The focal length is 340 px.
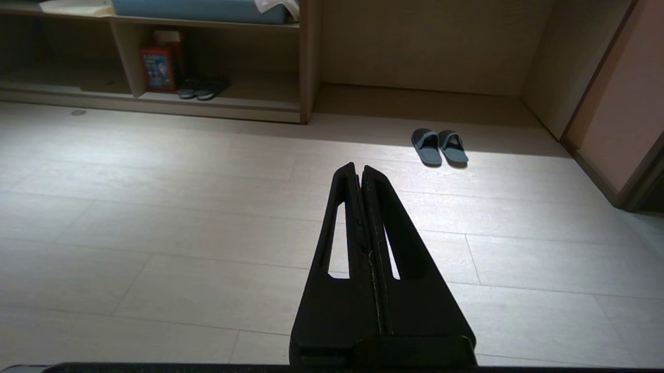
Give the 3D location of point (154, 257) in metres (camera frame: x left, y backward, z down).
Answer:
(0.506, -0.933, 0.200)

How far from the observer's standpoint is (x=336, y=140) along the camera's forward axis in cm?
149.4

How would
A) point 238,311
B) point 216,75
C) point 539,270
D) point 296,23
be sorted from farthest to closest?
point 216,75, point 296,23, point 539,270, point 238,311

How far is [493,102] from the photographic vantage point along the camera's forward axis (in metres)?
1.877

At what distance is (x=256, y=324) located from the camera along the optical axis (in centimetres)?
79.0

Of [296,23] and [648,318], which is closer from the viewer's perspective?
[648,318]

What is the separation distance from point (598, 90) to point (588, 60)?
147 mm

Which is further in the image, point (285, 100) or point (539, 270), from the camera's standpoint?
point (285, 100)

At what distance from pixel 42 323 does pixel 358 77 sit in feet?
5.698

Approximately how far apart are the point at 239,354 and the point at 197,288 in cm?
22.1

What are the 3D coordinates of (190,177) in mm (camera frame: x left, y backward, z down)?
(533, -1236, -33)

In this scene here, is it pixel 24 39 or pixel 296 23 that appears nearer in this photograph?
pixel 296 23

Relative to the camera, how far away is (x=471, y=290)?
0.897 meters

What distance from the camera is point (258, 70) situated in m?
1.932

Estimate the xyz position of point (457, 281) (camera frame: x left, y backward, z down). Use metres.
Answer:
(-0.337, -0.918, 0.261)

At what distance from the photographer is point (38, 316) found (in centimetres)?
78.0

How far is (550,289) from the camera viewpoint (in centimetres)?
91.1

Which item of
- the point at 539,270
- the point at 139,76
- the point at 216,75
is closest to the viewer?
the point at 539,270

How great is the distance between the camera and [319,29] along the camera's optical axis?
1.700m

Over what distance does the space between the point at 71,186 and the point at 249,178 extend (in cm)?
61.3

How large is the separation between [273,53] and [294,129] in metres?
0.607

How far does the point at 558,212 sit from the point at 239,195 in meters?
1.116

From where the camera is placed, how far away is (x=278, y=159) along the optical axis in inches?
53.37
